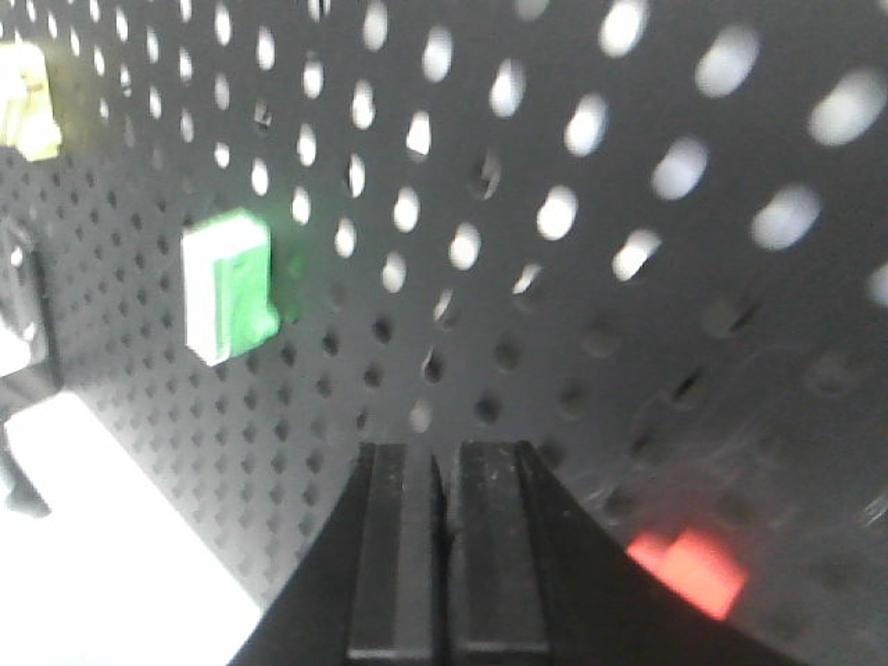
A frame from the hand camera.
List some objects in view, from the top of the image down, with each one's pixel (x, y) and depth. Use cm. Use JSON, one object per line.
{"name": "black perforated board", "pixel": [645, 268], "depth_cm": 12.5}
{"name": "green block", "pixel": [231, 312], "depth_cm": 19.5}

